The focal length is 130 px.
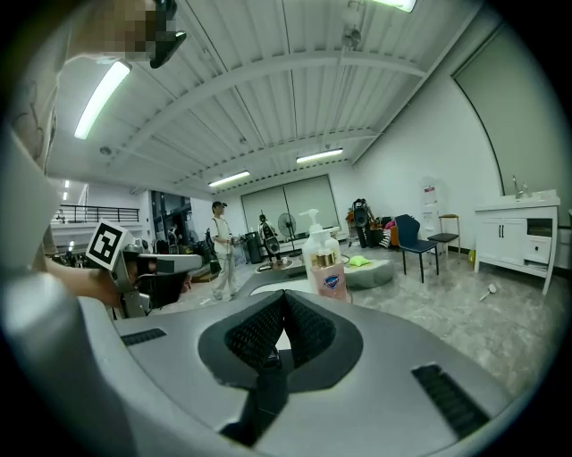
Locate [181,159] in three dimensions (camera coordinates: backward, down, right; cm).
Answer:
(-240.5, -151.0, -233.9)

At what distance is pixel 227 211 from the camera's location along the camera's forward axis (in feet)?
15.350

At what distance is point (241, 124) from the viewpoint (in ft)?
6.617

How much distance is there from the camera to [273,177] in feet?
15.035

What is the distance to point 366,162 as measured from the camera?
360.4 cm

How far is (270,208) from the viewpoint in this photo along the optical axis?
4609 millimetres

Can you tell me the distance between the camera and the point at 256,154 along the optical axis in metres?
3.037

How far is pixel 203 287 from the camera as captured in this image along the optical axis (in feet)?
9.463

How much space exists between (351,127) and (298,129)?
4.368 ft

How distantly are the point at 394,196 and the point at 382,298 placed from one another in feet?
8.930

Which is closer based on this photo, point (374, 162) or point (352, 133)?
point (352, 133)

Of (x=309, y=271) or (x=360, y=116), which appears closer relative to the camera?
(x=309, y=271)

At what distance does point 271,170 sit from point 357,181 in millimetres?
3016

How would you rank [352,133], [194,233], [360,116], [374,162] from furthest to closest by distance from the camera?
[194,233] > [374,162] > [352,133] > [360,116]

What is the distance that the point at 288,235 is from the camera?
14.872 feet

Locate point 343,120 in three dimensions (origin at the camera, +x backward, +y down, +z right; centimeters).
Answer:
(-233.9, -227.5, 124.3)

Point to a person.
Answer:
[219,244]

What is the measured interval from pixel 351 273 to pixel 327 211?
3.169 m
